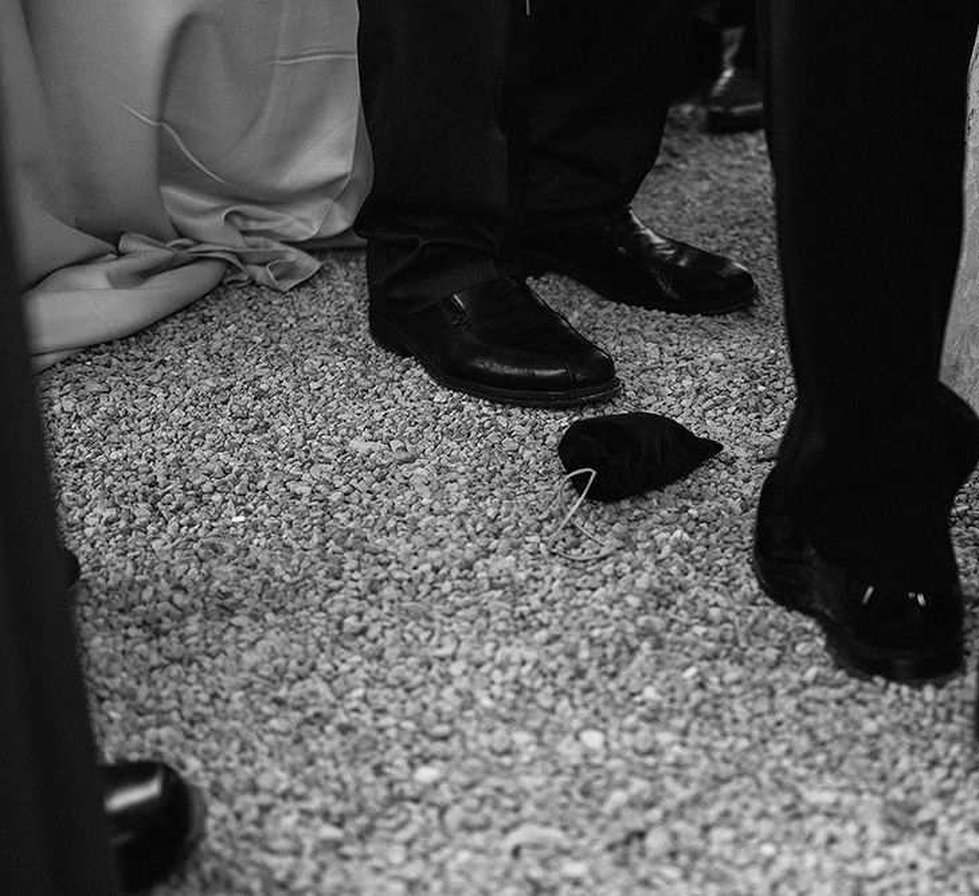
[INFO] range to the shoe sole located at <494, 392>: 2.2 m
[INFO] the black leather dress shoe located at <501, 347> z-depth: 2.2 m
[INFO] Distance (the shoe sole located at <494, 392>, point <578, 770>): 0.6 m
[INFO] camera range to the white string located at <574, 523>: 2.0 m
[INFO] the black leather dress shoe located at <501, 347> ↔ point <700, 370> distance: 0.2 m
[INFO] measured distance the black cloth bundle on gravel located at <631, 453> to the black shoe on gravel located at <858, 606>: 0.3 m
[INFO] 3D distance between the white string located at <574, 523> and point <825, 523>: 0.3 m
